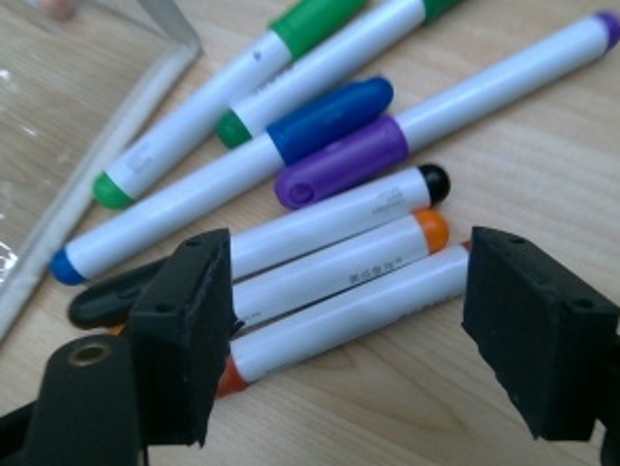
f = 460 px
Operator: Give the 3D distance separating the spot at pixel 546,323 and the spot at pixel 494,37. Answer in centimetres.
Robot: 14.3 centimetres
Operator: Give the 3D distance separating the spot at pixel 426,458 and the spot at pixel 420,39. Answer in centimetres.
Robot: 15.1 centimetres
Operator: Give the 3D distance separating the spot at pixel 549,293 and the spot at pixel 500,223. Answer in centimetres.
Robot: 9.3 centimetres
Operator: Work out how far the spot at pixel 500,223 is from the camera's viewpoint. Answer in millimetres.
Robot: 160 millimetres
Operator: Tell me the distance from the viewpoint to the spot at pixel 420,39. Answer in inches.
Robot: 7.1 inches
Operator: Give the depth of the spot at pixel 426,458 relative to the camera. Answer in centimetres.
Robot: 14.5 centimetres
